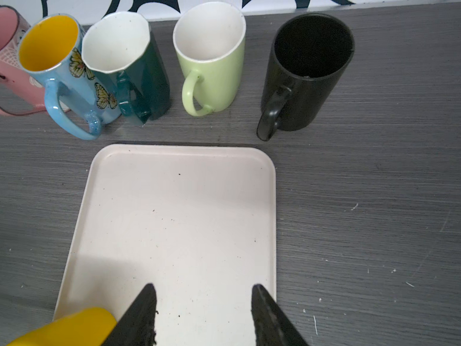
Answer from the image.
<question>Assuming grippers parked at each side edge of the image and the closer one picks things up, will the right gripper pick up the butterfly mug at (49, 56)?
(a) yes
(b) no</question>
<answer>b</answer>
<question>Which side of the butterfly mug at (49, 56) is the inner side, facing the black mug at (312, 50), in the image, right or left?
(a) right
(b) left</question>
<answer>a</answer>
